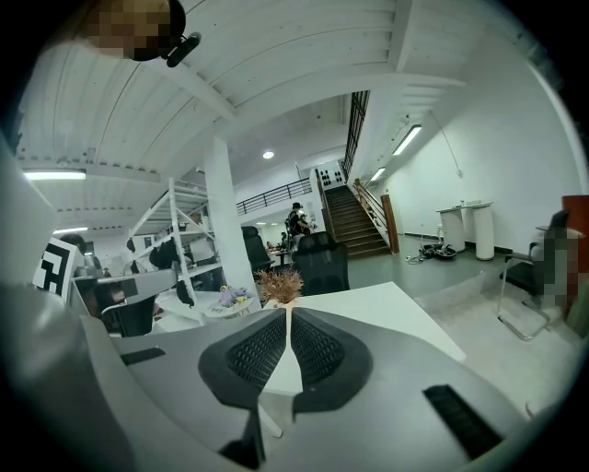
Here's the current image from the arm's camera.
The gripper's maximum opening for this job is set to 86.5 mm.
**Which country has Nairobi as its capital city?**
Kenya

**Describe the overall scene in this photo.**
This is a wide fisheye view of a bright, white-walled indoor workspace with a high ceiling. There are white tables, black chairs and metal shelving, and a staircase with railings leads to an upper level. Parts of a grey device fill the bottom of the view.

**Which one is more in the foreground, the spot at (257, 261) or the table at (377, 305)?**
The table at (377, 305).

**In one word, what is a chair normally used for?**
Sitting

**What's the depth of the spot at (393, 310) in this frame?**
Roughly 18.7 inches from the viewpoint.

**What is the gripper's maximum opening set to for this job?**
86.5 mm

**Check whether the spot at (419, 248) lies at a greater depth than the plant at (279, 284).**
yes

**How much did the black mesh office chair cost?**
The photo can't show what the chair cost, so I can't tell.

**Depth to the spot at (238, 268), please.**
I'd say 58.5 inches.

